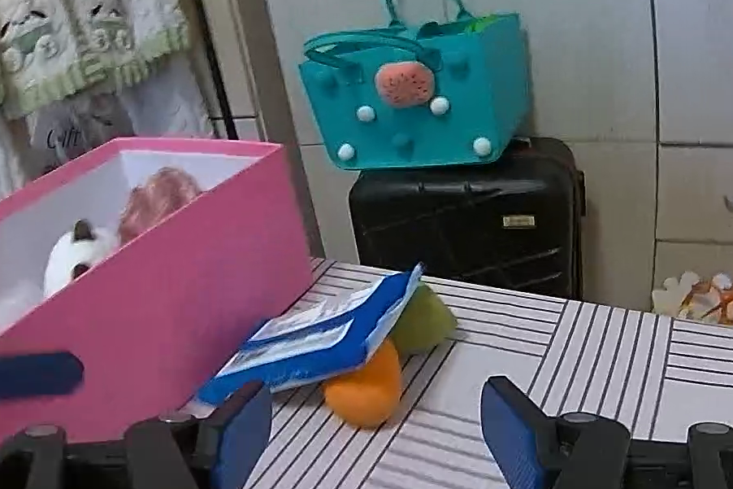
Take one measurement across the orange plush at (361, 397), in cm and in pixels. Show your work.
True span ≈ 4.2 cm
Edges: (335, 416), (401, 370)
Apparent span = √((401 − 335)² + (416 − 370)²) = 80 px
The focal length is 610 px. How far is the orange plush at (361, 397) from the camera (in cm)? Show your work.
Distance = focal length × true span / apparent span = 610 × 4.2 / 80 = 32.0 cm
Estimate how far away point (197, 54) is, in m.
1.35
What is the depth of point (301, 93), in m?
1.16
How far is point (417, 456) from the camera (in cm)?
29.4
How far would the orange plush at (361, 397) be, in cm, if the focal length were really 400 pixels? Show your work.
Distance = focal length × true span / apparent span = 400 × 4.2 / 80 = 21.0 cm
